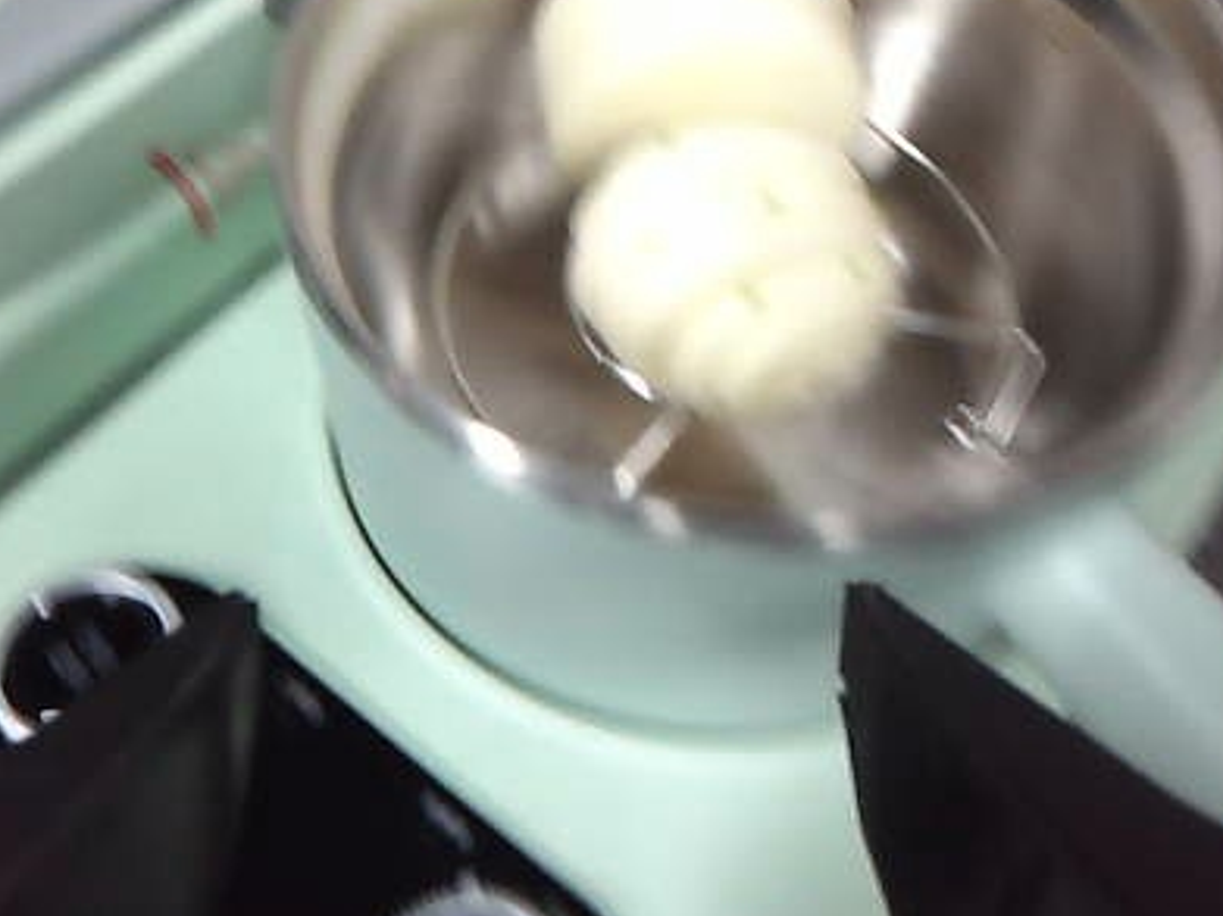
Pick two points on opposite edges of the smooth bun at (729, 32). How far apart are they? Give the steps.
Actual size ≈ 5.9 cm
Edges: (532, 58), (851, 17)
Apparent size = sqrt((851 - 532)^2 + (58 - 17)^2) = 322 px
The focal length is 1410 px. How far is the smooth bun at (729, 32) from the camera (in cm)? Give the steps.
Distance from the camera = focal length * actual size / apparent size = 1410 * 5.9 / 322 = 25.8 cm
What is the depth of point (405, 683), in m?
0.252
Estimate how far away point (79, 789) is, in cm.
8.7
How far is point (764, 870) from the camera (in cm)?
23.5
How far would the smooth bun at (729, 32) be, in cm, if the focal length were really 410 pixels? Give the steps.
Distance from the camera = focal length * actual size / apparent size = 410 * 5.9 / 322 = 7.5 cm
